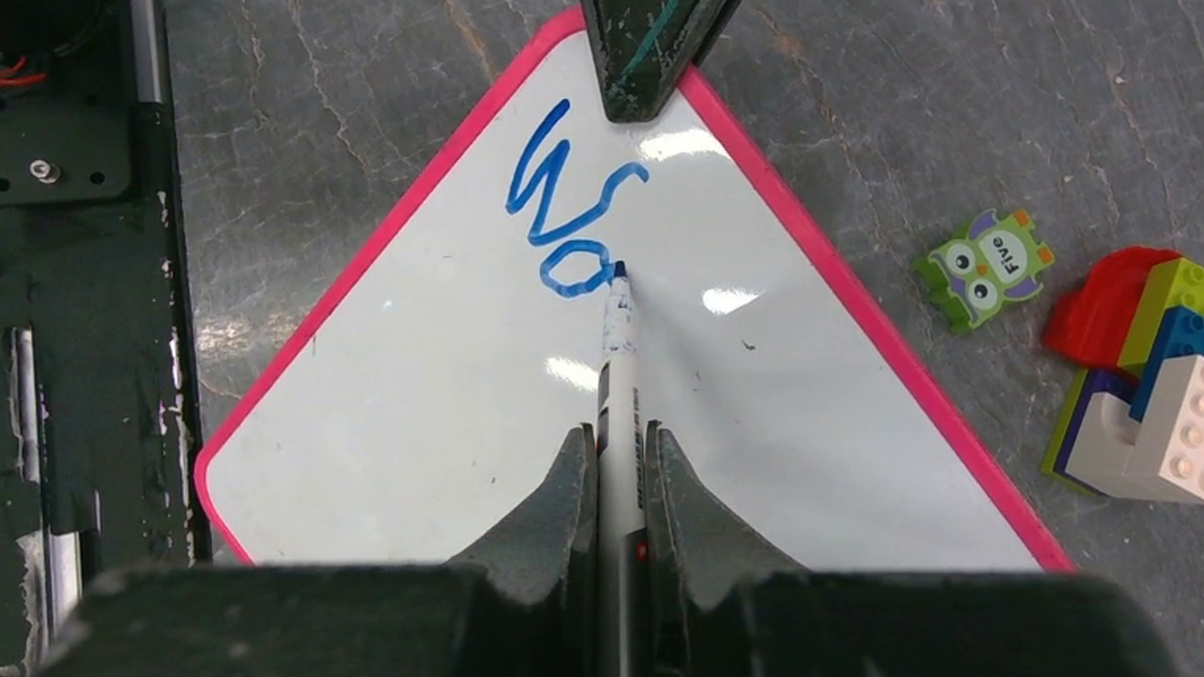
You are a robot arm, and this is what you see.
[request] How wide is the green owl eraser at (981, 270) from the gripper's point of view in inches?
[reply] 1.9 inches
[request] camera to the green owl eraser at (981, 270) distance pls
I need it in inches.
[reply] Looks like 14.7 inches.
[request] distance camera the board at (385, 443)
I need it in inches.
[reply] Approximately 9.4 inches.
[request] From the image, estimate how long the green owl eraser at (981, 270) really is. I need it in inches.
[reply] It's 2.7 inches long.
